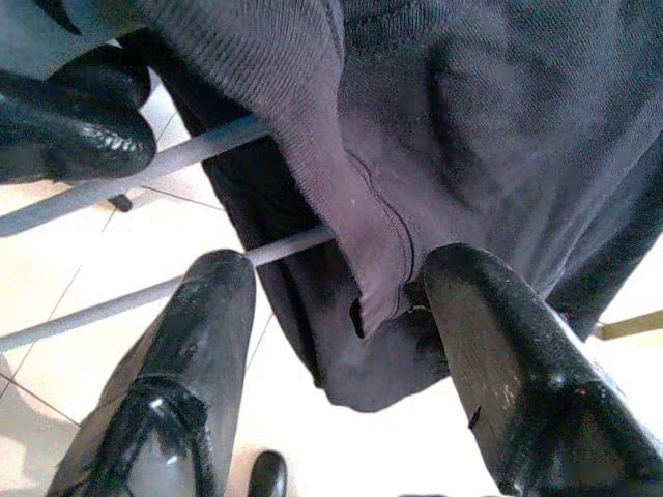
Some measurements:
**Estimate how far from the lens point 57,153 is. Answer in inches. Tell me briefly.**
Looking through the camera, point 57,153 is about 3.7 inches away.

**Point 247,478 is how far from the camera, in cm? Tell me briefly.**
From the viewpoint of this photo, point 247,478 is 74.9 centimeters away.

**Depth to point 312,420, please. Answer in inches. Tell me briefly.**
The camera is separated from point 312,420 by 29.9 inches.

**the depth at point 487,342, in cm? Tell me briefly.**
Relative to the camera, point 487,342 sits at a depth of 7.0 centimeters.

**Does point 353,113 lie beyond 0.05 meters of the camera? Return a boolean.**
True

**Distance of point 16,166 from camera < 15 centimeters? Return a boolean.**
True

